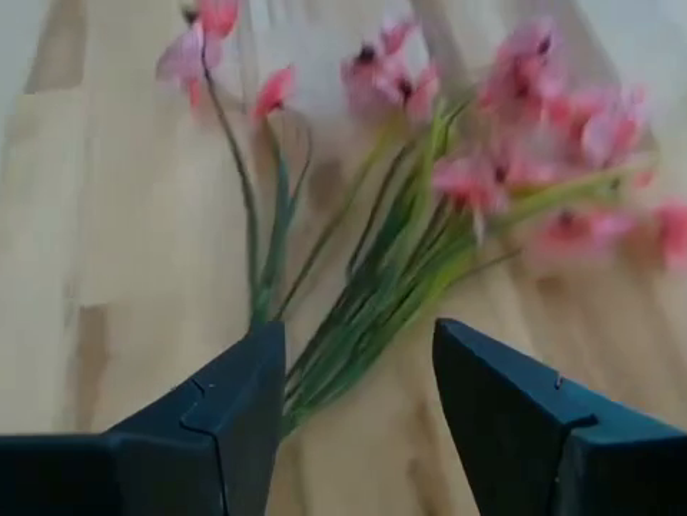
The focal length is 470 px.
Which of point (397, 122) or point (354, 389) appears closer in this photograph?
point (354, 389)

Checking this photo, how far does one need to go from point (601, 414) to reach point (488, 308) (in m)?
0.12

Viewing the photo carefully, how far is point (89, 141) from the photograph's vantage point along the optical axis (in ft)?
0.73

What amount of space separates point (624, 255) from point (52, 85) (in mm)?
288

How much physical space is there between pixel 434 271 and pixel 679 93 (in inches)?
6.07

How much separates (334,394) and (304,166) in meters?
0.10

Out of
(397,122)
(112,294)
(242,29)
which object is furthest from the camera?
(242,29)

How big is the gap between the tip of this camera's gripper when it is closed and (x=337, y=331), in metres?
0.07

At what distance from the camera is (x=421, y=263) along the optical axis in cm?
19.1

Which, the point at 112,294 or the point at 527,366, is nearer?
the point at 527,366

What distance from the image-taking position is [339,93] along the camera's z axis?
232 millimetres

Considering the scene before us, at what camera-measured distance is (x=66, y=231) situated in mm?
202

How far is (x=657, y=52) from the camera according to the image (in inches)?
9.44

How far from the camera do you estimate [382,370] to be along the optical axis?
0.573 feet

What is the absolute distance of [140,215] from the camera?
0.671 feet

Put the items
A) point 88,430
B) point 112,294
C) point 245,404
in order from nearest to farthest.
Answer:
point 245,404 → point 88,430 → point 112,294

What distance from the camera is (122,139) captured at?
22.3cm

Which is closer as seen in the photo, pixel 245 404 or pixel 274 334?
pixel 245 404

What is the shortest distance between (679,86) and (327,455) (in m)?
0.23

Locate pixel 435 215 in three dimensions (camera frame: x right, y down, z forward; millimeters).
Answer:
(39, -18, 200)

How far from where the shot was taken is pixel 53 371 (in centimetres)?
17.6

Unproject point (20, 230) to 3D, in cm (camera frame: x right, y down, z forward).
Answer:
(-14.6, -1.3, 20.3)

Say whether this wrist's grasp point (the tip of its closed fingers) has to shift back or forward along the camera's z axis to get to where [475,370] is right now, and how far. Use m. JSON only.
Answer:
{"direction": "back", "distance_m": 0.026}

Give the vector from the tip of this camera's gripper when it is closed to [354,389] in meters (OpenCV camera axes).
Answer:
(-0.002, 0.029, 0.063)

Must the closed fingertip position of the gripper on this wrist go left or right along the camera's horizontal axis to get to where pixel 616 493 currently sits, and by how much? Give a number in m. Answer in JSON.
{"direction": "right", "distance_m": 0.024}

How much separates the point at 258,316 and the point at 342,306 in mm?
34

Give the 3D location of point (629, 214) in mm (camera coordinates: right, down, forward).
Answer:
(120, -18, 200)
